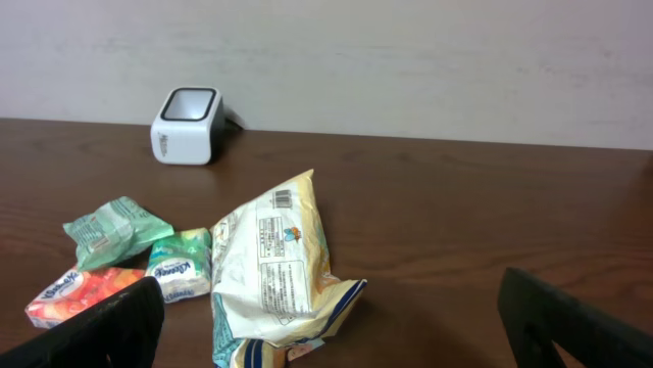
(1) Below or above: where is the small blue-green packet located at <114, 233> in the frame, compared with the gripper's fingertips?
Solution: above
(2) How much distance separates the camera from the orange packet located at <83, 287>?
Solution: 266 millimeters
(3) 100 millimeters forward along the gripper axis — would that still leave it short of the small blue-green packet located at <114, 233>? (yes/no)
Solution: yes
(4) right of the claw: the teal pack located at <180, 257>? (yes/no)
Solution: no
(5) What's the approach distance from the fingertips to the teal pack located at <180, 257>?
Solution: 160 millimeters
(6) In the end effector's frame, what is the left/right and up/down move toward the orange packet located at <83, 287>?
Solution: left 196 millimeters, then down 117 millimeters
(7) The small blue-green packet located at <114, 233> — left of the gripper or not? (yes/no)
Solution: yes
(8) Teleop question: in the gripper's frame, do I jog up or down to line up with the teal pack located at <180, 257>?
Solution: down
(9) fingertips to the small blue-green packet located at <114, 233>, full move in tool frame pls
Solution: left 192 millimeters, then down 96 millimeters, then forward 181 millimeters
